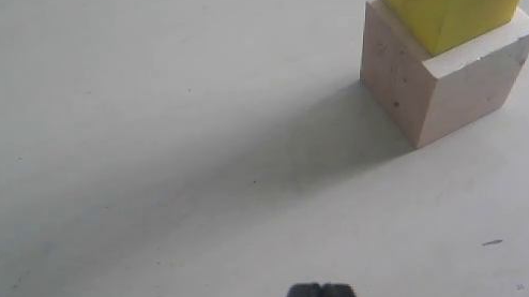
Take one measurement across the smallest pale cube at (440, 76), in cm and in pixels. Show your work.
Physical size: about 11.0 cm
Endpoints: (361, 71), (514, 81)
Size in pixels = sqrt((514 - 361)^2 + (81 - 71)^2) = 153 px
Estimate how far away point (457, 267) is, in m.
0.337
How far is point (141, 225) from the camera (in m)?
0.354
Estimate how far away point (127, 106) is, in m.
0.402
